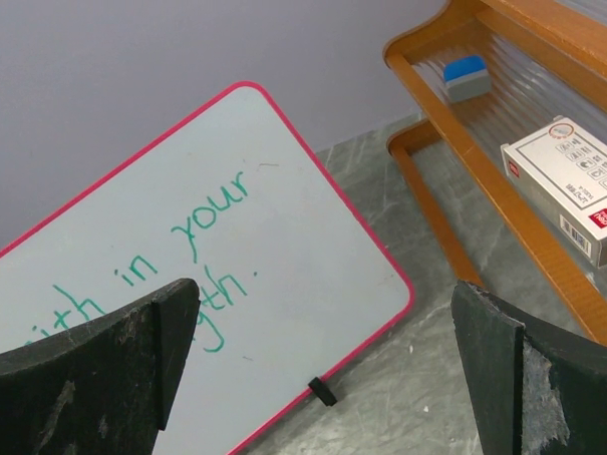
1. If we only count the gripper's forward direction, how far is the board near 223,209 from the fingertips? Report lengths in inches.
It's 8.7 inches.
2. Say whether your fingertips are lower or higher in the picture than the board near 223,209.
The fingertips are lower in the picture.
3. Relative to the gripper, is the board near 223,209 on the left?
yes
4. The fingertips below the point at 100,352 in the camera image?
No.
